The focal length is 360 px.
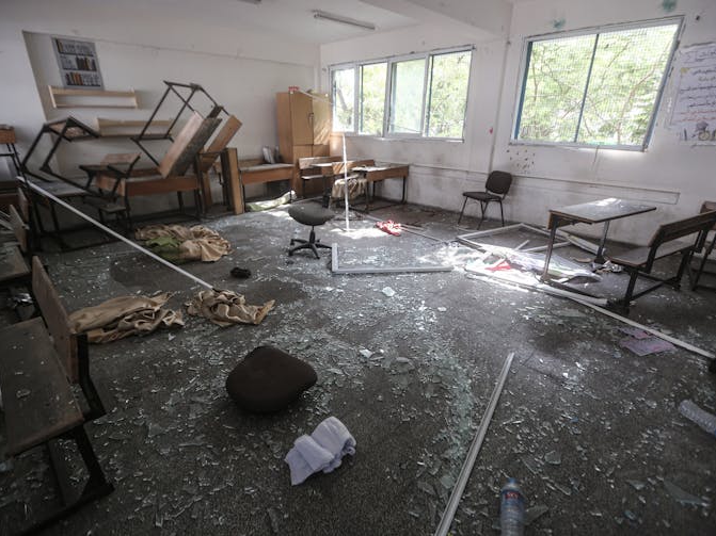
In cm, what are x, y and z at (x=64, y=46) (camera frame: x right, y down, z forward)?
(-402, -304, 482)

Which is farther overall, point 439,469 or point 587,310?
point 587,310

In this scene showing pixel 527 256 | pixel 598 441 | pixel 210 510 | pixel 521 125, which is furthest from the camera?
pixel 521 125

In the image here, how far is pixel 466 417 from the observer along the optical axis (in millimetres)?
2030

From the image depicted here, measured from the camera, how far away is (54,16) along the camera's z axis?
465 centimetres

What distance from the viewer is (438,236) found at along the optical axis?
5.22 metres

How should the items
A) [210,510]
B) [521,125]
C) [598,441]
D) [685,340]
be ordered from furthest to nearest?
[521,125] → [685,340] → [598,441] → [210,510]

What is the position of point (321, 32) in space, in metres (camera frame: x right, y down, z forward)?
(-0.68, -4.35, 6.62)

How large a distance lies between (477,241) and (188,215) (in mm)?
4630

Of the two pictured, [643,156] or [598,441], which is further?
[643,156]

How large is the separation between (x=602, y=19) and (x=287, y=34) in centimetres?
515

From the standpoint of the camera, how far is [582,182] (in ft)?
16.5

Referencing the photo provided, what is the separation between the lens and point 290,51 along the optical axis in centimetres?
725

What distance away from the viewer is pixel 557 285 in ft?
11.8

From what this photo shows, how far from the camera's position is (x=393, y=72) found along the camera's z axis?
6730 mm

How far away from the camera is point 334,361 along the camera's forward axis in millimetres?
2467

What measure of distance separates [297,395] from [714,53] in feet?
17.9

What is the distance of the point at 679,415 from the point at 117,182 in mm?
5982

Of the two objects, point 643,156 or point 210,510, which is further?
point 643,156

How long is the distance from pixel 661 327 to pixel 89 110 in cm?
730

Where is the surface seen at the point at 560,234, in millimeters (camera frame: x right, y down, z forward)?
(2851, -467, 5143)

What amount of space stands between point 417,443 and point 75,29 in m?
6.61

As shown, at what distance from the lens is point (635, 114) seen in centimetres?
449
